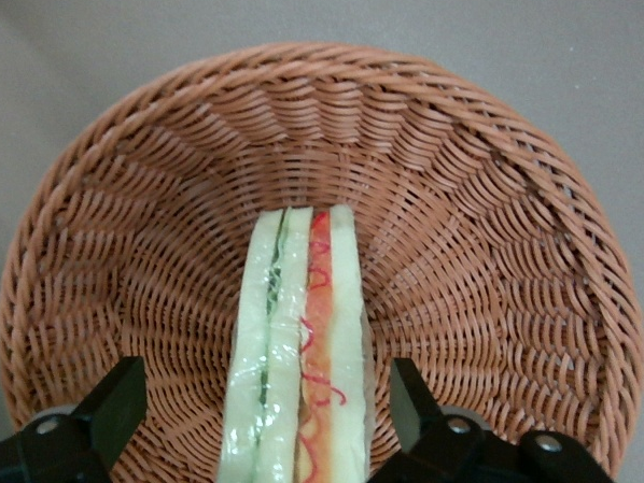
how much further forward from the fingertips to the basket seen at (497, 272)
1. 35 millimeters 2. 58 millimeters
2
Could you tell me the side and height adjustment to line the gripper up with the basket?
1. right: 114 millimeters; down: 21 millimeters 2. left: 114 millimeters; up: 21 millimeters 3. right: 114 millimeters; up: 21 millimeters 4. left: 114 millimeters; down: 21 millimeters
3
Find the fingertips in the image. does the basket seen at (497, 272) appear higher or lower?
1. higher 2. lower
1
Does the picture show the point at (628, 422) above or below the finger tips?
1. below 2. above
1
